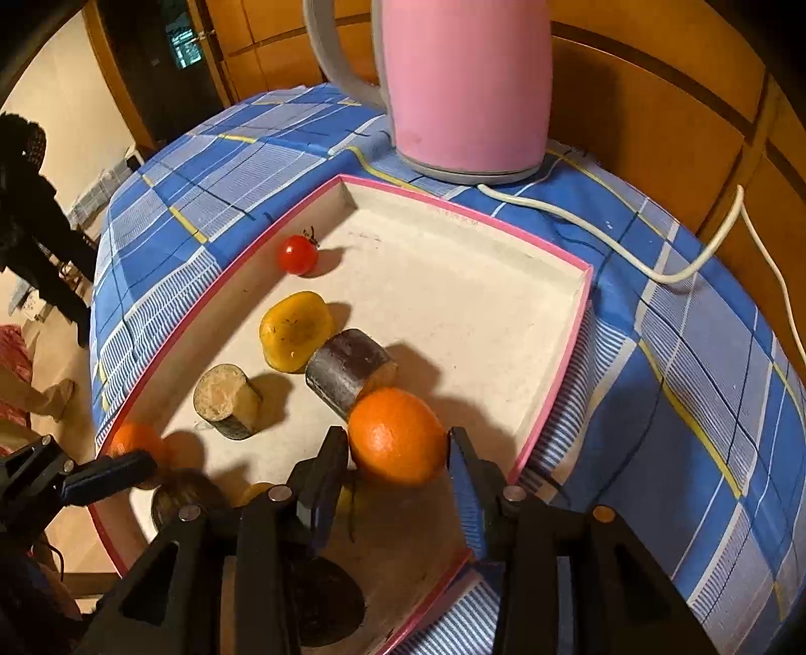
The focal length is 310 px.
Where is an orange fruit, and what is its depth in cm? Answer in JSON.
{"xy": [398, 442], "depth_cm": 10.4}
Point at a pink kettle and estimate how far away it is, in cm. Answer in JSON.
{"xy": [463, 91], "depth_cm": 15.6}
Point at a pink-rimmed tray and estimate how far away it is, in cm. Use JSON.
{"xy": [477, 306], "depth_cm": 17.0}
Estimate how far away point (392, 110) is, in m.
0.203
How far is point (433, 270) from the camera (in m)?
0.185
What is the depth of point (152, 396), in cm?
14.6
